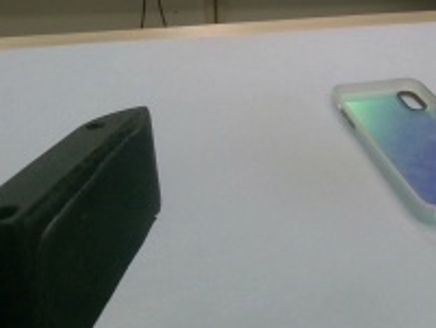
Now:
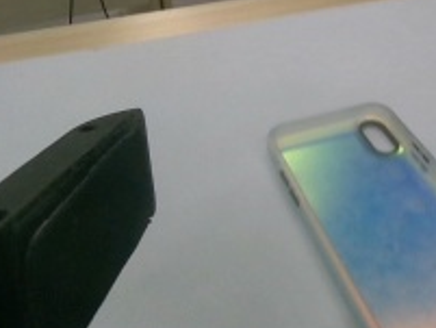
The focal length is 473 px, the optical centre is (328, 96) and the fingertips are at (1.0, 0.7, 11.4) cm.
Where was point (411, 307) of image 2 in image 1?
[429, 184]
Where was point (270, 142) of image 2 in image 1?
[333, 93]
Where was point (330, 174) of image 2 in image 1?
[376, 116]
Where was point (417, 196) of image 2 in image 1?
out of view
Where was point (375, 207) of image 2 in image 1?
[407, 136]
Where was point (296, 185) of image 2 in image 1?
[352, 117]
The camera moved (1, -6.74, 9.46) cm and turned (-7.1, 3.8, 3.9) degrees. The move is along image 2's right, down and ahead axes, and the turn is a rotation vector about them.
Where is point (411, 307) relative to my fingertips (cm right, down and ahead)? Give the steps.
Match in image 1: (429, 184)
Lens distortion: small
Without the rotation = (429, 184) rotated by (7.1, -3.8, -3.9) degrees = (399, 118)
Disparity in y = 118 - 307 = -189 px
Pixels from centre = 118 - 96 = 22 px
Depth = (focal length × move down - pixels from centre × move ahead) / disparity = (473 × (-6.74) - 22 × 9.46) / (-189) = (-3188.02 - 208.12) / (-189) = -3396.14 / (-189) = 18.0 cm
Right of the camera = (x - centre x) × depth / focal length = (411 - 328) × 18.0 / 473 = 3.2 cm
Down from the camera = (y - centre y) × depth / focal length = (307 - 96) × 18.0 / 473 = 8.0 cm
Offset = (right, down, depth) - fingertips = (3.2, 8.0, 18.0) - (1.0, 0.7, 11.4) = (2.2, 7.3, 6.6) cm
Between the fingers? no
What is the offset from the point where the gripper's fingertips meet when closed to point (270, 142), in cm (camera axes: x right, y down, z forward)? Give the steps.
Match in image 1: (333, 93)
Lens distortion: small
Without the rotation = (333, 93) rotated by (7.1, -3.8, -3.9) degrees = (299, 35)
Disparity in y = 35 - 142 = -107 px
Pixels from centre = 35 - 96 = -61 px
Depth = (focal length × move down - pixels from centre × move ahead) / disparity = (473 × (-6.74) - (-61) × 9.46) / (-107) = (-3188.02 - (-577.06)) / (-107) = -2610.96 / (-107) = 24.4 cm
Right of the camera = (x - centre x) × depth / focal length = (270 - 328) × 24.4 / 473 = -3.0 cm
Down from the camera = (y - centre y) × depth / focal length = (142 - 96) × 24.4 / 473 = 2.4 cm
Offset = (right, down, depth) - fingertips = (-3.0, 2.4, 24.4) - (1.0, 0.7, 11.4) = (-4.0, 1.7, 13.0) cm
Between the fingers? no
